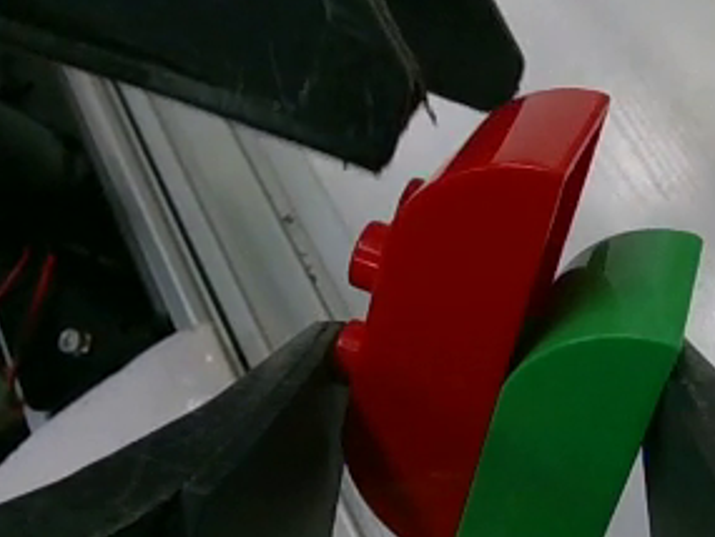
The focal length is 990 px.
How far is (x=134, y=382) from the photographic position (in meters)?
0.42

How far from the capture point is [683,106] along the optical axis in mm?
352

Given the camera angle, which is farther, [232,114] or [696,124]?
[696,124]

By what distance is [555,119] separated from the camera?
0.405 feet

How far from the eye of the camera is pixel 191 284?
435 mm

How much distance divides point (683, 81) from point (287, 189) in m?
0.17

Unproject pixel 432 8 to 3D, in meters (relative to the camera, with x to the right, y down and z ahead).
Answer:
(0.014, -0.050, 0.187)

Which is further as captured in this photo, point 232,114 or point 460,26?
point 460,26

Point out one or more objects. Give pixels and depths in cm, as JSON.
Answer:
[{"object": "green lego", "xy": [573, 420], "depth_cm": 12.3}, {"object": "red lego", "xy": [462, 319], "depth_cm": 12.2}]

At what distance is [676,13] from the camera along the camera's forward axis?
36.4 cm

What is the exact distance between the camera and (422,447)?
5.26 inches

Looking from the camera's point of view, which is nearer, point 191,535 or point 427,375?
point 191,535

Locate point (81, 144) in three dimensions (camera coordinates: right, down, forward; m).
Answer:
(-0.123, -0.057, 0.473)

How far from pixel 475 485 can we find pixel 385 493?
14 mm

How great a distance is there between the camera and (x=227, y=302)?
0.43 meters

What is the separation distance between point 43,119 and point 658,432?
41.5cm

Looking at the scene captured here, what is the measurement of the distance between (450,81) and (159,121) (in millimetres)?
304

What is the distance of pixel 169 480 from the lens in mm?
92
